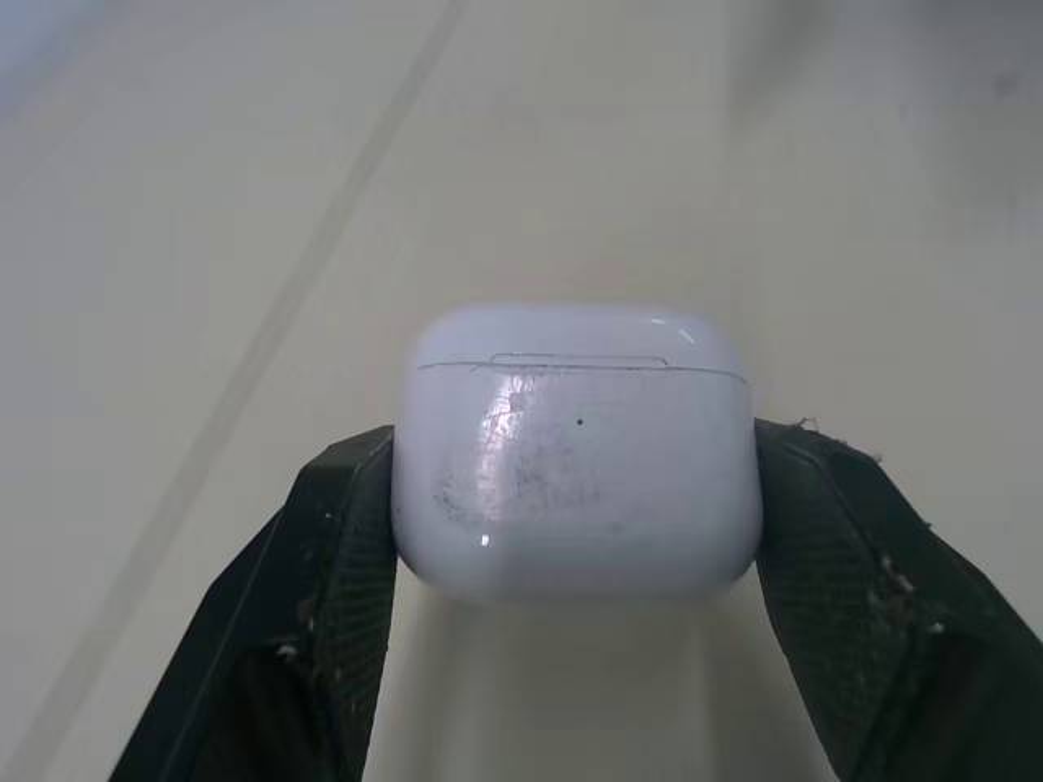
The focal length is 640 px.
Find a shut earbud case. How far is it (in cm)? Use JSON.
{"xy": [579, 465], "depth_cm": 7.7}
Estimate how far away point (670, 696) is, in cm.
9.1
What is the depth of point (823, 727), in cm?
7.2
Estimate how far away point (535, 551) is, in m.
0.08
